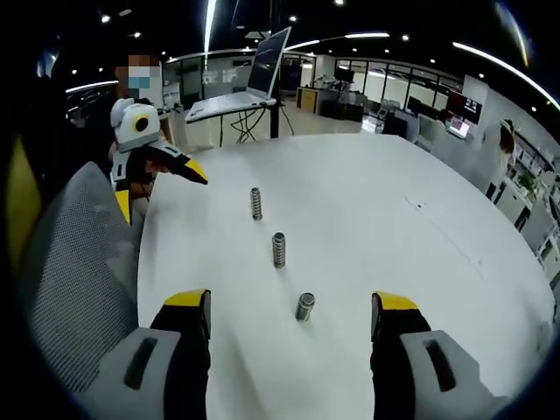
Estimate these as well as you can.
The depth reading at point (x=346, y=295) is 21.4 cm.
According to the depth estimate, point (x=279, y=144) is 58.5 cm from the camera.
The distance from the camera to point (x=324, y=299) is 21.0 cm.
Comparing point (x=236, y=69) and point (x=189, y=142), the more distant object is point (x=236, y=69).
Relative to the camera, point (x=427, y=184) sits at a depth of 46.6 cm.
